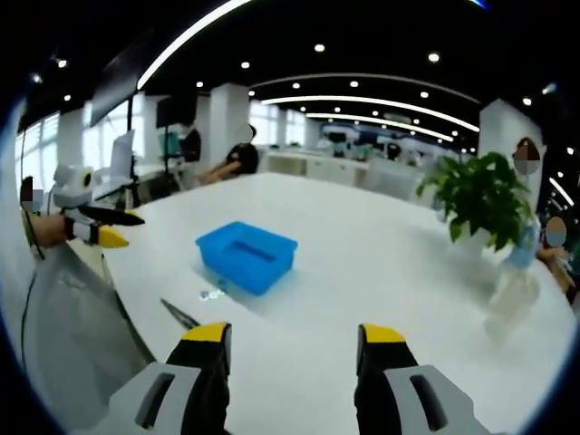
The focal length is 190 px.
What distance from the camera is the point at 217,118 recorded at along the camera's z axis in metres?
3.232

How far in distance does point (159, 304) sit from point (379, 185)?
1.632 meters

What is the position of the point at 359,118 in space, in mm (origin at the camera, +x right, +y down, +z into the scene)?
(1845, -3141, 4404)

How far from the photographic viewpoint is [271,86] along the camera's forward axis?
3712 millimetres

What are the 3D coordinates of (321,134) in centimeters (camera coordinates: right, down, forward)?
(84.4, -285.8, 508.0)

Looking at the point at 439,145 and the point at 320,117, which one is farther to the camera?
the point at 320,117

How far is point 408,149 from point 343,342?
543.3 centimetres

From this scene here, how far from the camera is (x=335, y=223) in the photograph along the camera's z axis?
594 mm

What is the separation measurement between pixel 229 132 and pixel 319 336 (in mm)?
4062

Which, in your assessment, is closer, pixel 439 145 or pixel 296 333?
pixel 296 333

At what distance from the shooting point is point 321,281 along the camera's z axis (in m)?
0.346

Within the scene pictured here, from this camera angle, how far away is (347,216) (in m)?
0.658

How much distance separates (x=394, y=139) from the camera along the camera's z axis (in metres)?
4.196

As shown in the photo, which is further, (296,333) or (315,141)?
(315,141)

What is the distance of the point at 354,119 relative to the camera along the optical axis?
448.7 cm

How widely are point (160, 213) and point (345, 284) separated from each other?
2.156 ft

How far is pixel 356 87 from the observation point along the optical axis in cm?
323.7

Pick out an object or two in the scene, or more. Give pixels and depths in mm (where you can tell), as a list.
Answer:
- container [246, 256]: 395 mm
- potted plant [480, 195]
- bottle [512, 289]
